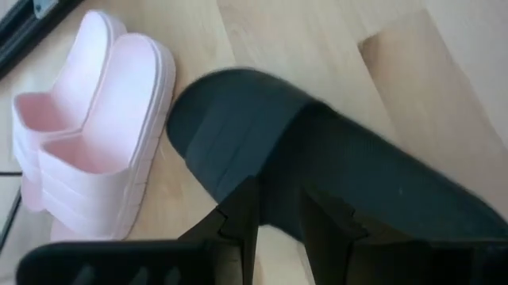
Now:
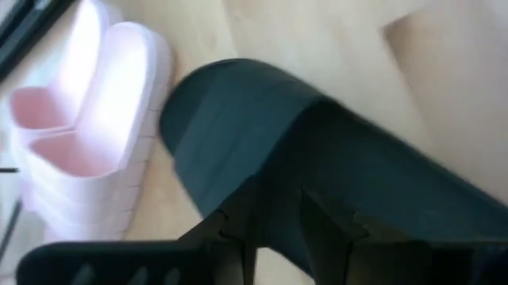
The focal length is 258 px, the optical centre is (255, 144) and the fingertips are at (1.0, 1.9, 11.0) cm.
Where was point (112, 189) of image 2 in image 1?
[122, 185]
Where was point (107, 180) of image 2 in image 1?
[118, 177]
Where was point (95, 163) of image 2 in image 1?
[105, 162]
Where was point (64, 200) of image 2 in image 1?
[75, 196]
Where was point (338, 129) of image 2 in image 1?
[326, 127]
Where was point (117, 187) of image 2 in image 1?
[127, 183]
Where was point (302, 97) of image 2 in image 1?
[295, 101]
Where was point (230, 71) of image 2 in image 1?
[234, 79]
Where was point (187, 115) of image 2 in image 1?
[196, 118]
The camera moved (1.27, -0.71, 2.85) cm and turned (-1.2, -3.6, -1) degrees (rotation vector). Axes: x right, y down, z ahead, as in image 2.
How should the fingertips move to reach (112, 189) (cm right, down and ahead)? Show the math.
Match in image 1: (122, 185)
Lens distortion: small
Corrected for the turn = (122, 185) rotated by (1.2, 3.6, 1) degrees = (142, 176)
Disparity in x = 142 − 112 = 30 px
Pixels from centre = 142 − 255 = -113 px
Depth = (focal length × move right − pixels from centre × move ahead) ÷ disparity = (258 × 1.27 − (-113) × 2.85) ÷ 30 = (327.66 − (-322.05)) ÷ 30 = 649.71 ÷ 30 = 21.7 cm
Right of the camera ≈ -12.2 cm
Down from the camera ≈ 3.8 cm
Offset = (right, down, depth) − fingertips = (-12.2, 3.8, 21.7) − (1.0, 1.9, 11.0) = (-13.2, 1.9, 10.7) cm
Is that point where the fingertips would close? no
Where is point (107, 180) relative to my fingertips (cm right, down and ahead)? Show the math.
Match in image 1: (118, 177)
Lens distortion: small
Corrected for the turn = (118, 177) rotated by (1.2, 3.6, 1) degrees = (138, 168)
Disparity in x = 138 − 107 = 31 px
Pixels from centre = 138 − 255 = -117 px
Depth = (focal length × move right − pixels from centre × move ahead) ÷ disparity = (258 × 1.27 − (-117) × 2.85) ÷ 31 = (327.66 − (-333.45)) ÷ 31 = 661.11 ÷ 31 = 21.3 cm
Right of the camera ≈ -12.4 cm
Down from the camera ≈ 2.9 cm
Offset = (right, down, depth) − fingertips = (-12.4, 2.9, 21.3) − (1.0, 1.9, 11.0) = (-13.4, 1.0, 10.3) cm
Is that point where the fingertips would close? no
